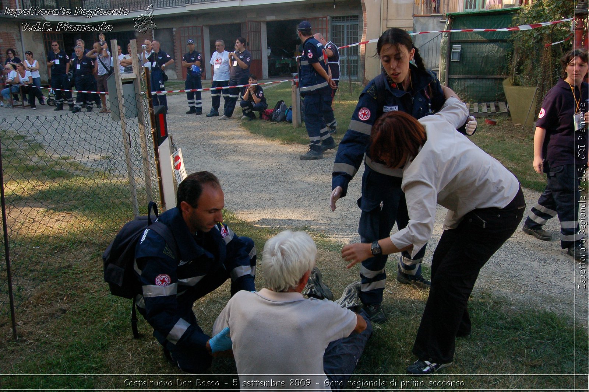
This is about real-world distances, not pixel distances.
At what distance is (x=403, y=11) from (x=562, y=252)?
13888mm

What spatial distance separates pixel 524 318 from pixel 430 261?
1107 mm

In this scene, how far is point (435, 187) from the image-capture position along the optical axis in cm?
221

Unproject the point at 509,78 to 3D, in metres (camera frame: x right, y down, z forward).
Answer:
(4.71, -2.57, 9.86)

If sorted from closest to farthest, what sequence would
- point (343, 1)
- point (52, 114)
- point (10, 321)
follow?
point (10, 321)
point (52, 114)
point (343, 1)

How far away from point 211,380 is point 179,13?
2674cm

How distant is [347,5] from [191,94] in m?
11.5

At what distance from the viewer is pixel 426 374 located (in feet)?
8.54

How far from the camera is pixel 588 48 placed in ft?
13.3

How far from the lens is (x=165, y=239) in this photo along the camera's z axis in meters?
2.37

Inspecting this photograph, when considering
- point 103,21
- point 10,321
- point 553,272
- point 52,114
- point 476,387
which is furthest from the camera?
point 103,21

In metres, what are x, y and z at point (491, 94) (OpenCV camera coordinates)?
(4.75, -2.45, 10.81)

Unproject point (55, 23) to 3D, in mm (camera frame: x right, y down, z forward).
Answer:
(-14795, -10695, 27812)

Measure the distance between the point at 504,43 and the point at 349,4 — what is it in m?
12.2

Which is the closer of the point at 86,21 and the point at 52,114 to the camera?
the point at 52,114

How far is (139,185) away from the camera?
640 cm

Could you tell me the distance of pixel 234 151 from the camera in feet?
27.9

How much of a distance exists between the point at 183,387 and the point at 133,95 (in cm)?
286

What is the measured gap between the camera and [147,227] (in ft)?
8.11

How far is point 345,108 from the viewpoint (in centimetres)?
1176

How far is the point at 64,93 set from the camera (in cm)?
1417

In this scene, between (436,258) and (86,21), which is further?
(86,21)

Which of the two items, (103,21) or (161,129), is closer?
(161,129)
